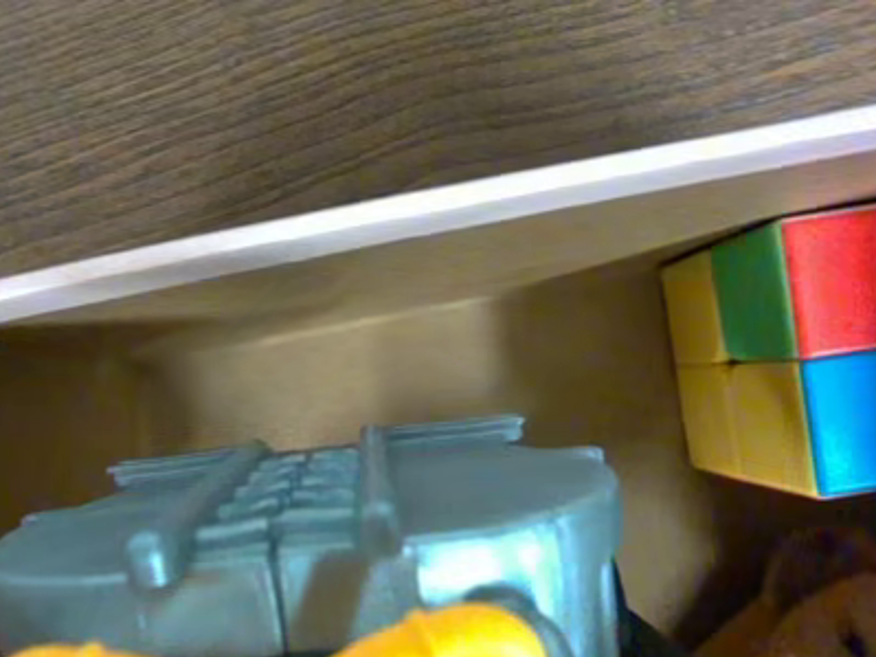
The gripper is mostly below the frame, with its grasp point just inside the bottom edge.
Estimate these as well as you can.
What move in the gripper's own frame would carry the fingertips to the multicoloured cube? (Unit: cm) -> 8.6 cm right, 3.1 cm up and 4.3 cm forward.
